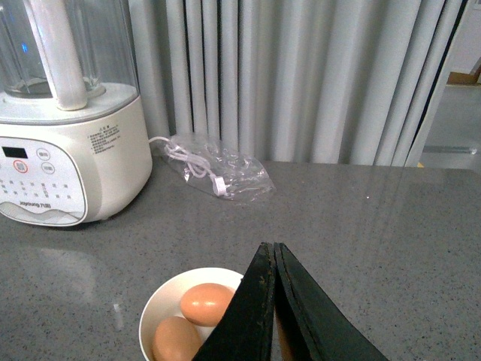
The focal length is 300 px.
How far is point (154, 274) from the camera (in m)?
0.37
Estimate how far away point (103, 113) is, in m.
0.38
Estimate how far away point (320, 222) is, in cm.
46.9
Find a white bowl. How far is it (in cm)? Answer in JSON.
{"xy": [162, 306], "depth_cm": 29.0}
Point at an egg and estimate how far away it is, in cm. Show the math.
Location: (177, 342)
Edge pixels: (154, 338), (200, 338)
Apparent size = 200 - 154 = 46 px
Real size ≈ 4.0 cm
Depth = focal length · real size / apparent size = 300 · 4.0 / 46 = 26.1 cm
